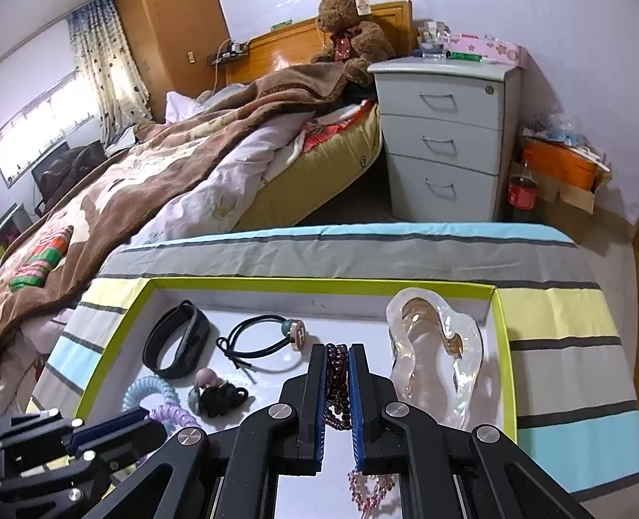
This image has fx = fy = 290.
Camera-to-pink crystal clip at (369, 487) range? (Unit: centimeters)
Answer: 11.2 cm
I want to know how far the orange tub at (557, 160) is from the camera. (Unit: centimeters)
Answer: 67.7 cm
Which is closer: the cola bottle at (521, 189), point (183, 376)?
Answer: Point (183, 376)
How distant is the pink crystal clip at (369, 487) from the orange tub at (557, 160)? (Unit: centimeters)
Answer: 103.6 cm
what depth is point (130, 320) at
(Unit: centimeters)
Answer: 21.1 cm
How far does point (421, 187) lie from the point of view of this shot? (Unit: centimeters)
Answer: 90.3 cm
